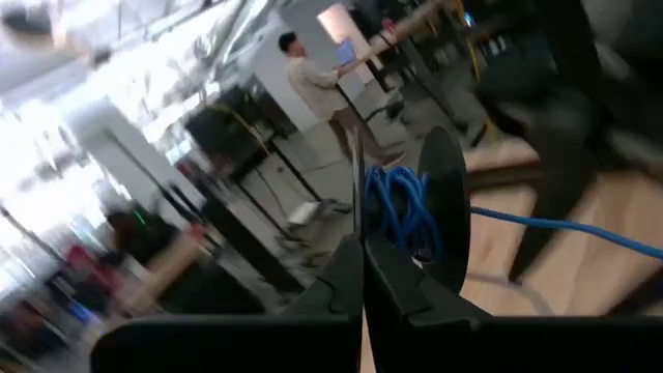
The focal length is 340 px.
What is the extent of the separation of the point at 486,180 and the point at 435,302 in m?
0.74

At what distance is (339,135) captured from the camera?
133.77 inches

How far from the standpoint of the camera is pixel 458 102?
122.21 inches

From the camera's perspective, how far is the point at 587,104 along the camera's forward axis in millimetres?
166

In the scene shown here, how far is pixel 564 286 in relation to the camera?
0.45 m

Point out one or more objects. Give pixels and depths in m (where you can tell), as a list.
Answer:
- small blue coil (399, 211): 0.136 m
- dark disc (447, 207)

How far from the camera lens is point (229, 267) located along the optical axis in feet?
8.87

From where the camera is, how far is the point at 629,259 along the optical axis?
0.42 meters

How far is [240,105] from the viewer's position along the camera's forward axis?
269.9 cm

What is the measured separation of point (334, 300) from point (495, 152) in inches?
33.28

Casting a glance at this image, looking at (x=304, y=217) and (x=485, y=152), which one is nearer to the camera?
(x=485, y=152)

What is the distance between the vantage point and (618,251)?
1.431 ft

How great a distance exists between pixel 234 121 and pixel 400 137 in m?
1.72

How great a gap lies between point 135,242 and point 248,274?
3.362ft

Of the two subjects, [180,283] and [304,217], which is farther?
[304,217]

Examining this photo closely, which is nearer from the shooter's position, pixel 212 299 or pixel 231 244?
pixel 231 244

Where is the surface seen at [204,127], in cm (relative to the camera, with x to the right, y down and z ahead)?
(-99.8, -47.6, 257.6)

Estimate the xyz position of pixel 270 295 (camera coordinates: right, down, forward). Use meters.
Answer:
(-0.505, 0.846, 2.673)
